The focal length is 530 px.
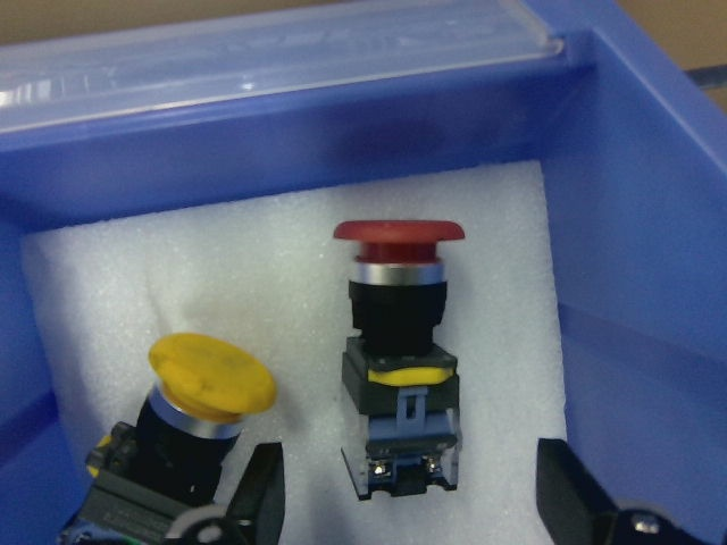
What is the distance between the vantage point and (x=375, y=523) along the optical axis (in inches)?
7.41

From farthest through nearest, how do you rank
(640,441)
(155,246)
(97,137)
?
(155,246) > (640,441) > (97,137)

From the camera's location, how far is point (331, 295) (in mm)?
182

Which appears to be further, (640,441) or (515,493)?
(515,493)

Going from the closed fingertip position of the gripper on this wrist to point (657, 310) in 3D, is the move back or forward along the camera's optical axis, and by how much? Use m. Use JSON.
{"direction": "back", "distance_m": 0.026}

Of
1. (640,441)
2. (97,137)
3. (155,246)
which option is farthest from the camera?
(155,246)

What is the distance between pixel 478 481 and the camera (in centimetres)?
18.9

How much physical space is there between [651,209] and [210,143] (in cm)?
11.5

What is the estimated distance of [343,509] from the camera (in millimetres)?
187

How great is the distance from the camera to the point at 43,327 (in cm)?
17.2

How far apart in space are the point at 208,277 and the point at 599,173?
0.126 meters

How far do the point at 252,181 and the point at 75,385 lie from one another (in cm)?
9.1

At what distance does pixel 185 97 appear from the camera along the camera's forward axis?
13.2 centimetres

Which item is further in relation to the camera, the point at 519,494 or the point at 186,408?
the point at 519,494

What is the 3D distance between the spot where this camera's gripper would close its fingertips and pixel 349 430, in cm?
2.4

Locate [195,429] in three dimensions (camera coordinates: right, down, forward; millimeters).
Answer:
(-49, 44, 148)

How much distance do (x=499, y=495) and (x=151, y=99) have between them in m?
0.170

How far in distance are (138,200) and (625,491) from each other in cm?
17.8

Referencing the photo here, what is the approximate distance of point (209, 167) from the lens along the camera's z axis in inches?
6.15

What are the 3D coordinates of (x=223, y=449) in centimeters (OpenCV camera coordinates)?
(-4.3, 5.3, 15.6)

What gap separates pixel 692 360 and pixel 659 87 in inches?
2.54

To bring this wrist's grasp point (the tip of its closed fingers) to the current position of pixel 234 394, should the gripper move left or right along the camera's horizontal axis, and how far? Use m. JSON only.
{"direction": "left", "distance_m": 0.050}

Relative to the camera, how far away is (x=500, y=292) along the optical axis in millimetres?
187

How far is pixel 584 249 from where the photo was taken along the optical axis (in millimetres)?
163

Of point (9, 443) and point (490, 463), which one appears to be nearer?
point (9, 443)

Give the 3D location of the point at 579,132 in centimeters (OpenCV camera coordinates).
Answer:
(6.1, -4.0, 15.2)

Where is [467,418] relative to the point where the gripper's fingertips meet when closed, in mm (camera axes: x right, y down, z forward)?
(24, -6, 28)
